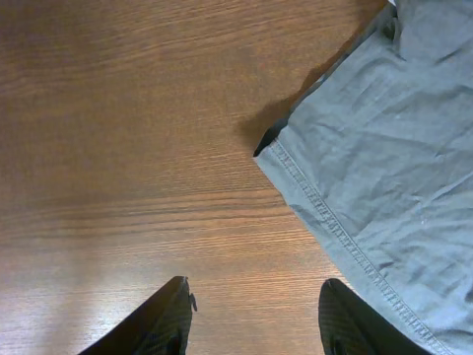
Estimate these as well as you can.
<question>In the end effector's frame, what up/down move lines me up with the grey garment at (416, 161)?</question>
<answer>Down by 1.5 in.</answer>
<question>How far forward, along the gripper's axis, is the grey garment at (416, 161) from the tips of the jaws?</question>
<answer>8.0 in.</answer>
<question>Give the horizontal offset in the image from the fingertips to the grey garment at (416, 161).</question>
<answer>Right by 5.8 in.</answer>
